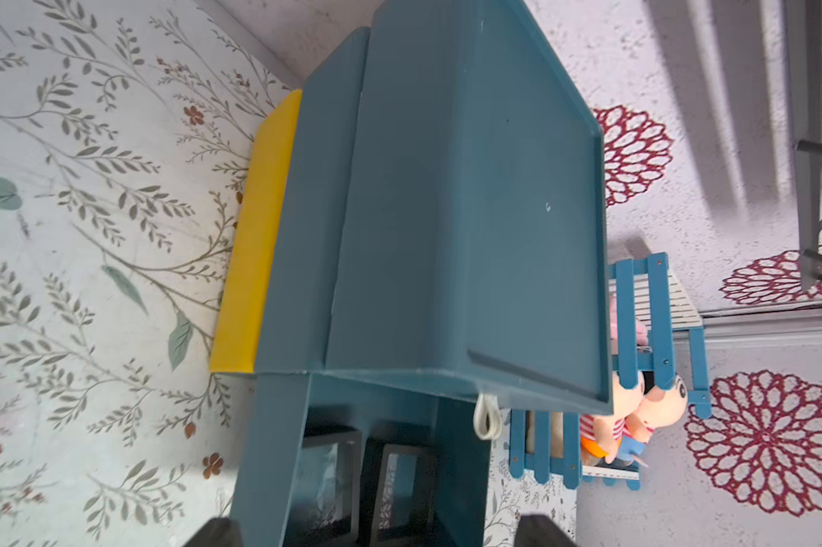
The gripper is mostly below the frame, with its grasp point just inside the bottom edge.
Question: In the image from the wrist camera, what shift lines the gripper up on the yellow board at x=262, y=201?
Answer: 9.1 cm left; 3.0 cm up

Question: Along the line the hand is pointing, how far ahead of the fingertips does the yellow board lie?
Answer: 22.4 cm

